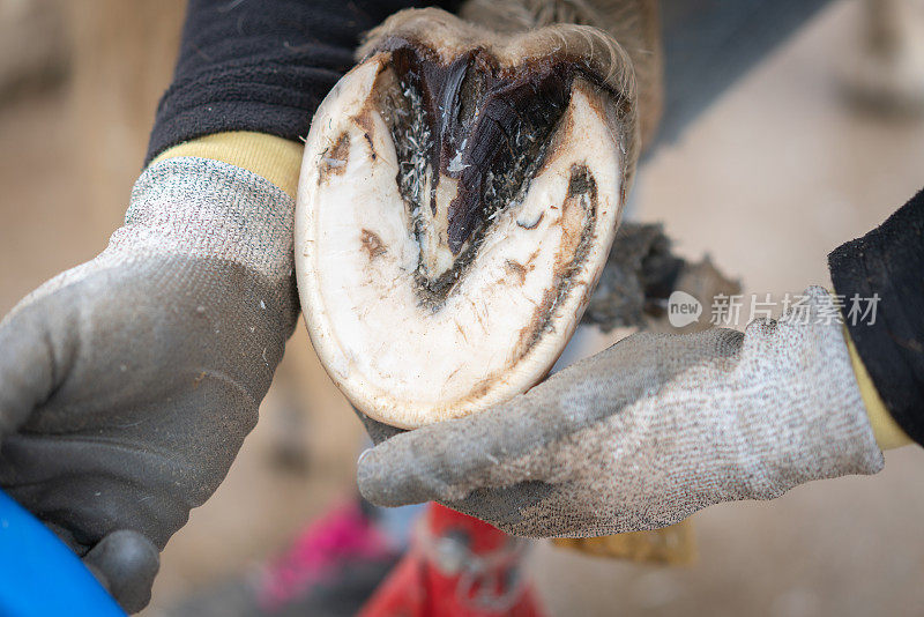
Which one is closer up, the gray work glove seen at column 645, row 431 or the yellow glove cuff seen at column 247, row 155?
(1) the gray work glove
(2) the yellow glove cuff

(1)

